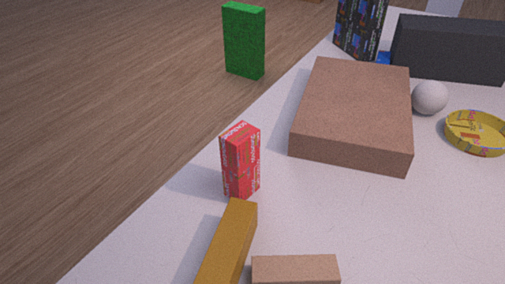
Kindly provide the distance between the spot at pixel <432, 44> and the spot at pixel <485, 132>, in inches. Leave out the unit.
7
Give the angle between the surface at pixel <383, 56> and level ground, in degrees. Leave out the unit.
0
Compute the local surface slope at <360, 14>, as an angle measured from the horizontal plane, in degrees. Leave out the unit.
90
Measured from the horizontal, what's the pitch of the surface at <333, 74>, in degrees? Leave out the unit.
0
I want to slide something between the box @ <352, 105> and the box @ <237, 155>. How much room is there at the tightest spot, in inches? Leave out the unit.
3
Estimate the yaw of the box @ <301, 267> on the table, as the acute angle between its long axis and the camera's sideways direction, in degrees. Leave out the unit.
1
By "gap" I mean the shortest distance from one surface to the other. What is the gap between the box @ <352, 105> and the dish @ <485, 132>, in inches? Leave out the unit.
2
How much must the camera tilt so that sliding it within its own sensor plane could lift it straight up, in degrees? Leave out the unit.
41
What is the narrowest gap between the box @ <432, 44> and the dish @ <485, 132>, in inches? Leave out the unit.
5
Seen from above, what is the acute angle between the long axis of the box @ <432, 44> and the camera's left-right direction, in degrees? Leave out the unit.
14
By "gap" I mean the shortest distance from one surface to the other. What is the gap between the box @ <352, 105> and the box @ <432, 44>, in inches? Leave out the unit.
2
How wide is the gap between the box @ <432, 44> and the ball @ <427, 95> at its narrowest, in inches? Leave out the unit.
3
